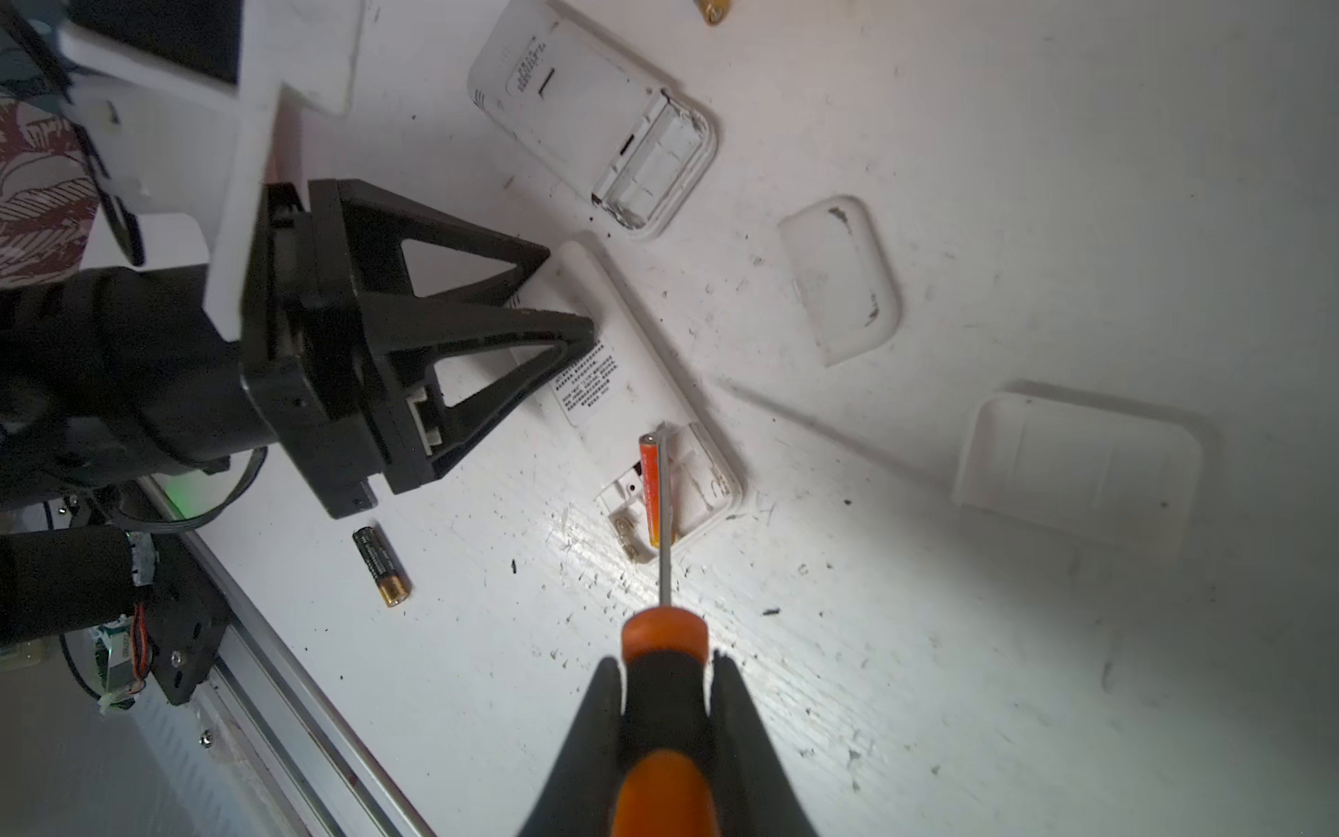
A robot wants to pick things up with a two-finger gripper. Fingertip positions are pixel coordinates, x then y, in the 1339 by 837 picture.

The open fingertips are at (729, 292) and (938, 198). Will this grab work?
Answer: Yes

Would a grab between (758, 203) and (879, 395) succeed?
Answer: Yes

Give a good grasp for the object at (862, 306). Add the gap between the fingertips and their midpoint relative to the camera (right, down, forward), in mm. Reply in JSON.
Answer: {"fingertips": [[759, 211], [907, 367]], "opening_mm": 78, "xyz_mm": [59, -43, 172]}

